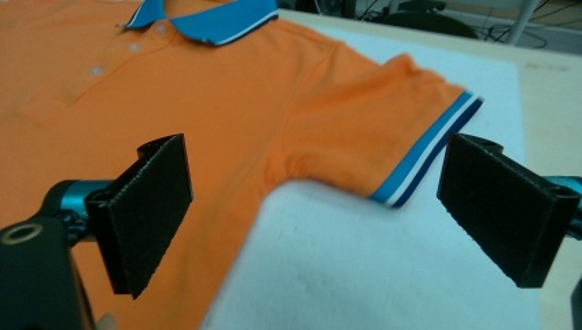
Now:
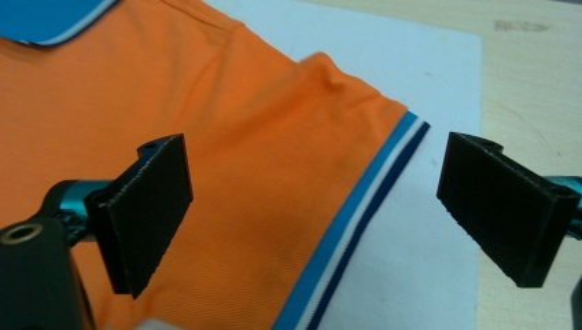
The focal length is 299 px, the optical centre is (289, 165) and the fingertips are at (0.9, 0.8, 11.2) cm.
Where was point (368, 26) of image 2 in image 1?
[431, 52]
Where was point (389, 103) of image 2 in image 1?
[452, 85]
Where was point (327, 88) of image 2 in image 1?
[407, 74]
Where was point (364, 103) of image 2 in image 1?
[434, 83]
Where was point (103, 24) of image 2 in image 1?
[248, 38]
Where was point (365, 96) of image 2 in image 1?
[436, 79]
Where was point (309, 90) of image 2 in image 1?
[393, 74]
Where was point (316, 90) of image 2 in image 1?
[398, 74]
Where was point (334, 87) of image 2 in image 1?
[413, 73]
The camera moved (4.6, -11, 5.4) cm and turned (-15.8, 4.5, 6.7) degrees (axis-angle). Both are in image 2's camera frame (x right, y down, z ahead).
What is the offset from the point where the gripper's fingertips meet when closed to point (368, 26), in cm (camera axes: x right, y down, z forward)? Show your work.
Same point in image 1: (431, 52)
Lens distortion: small
Without the rotation = (431, 52) rotated by (15.8, -4.5, -6.7) degrees = (403, -68)
Parallax in y = -68 − 26 = -94 px
Pixels from centre = -68 − 165 = -233 px
Depth = (focal length × move down − pixels from centre × move ahead) / parallax = (299 × (-11) − (-233) × 5.4) / (-94) = (-3289 − (-1258.2)) / (-94) = -2030.8 / (-94) = 21.6 cm
Right of the camera = (x − centre x) × depth / focal length = (368 − 289) × 21.6 / 299 = 5.7 cm
Down from the camera = (y − centre y) × depth / focal length = (26 − 165) × 21.6 / 299 = -10.0 cm
From the fingertips = (right, down, depth) − fingertips = (5.7, -10.0, 21.6) − (0.9, 0.8, 11.2) = (4.8, -10.8, 10.4) cm
Would closing now pinch that exact spot? no
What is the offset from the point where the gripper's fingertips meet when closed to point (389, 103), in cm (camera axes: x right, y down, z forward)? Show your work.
Same point in image 1: (452, 85)
Lens distortion: small
Without the rotation = (452, 85) rotated by (15.8, -4.5, -6.7) degrees = (425, -27)
Parallax in y = -27 − 103 = -130 px
Pixels from centre = -27 − 165 = -192 px
Depth = (focal length × move down − pixels from centre × move ahead) / parallax = (299 × (-11) − (-192) × 5.4) / (-130) = (-3289 − (-1036.8)) / (-130) = -2252.2 / (-130) = 17.3 cm
Right of the camera = (x − centre x) × depth / focal length = (389 − 289) × 17.3 / 299 = 5.8 cm
Down from the camera = (y − centre y) × depth / focal length = (103 − 165) × 17.3 / 299 = -3.6 cm
From the fingertips = (right, down, depth) − fingertips = (5.8, -3.6, 17.3) − (0.9, 0.8, 11.2) = (4.9, -4.4, 6.1) cm
Would closing now pinch that exact spot? no
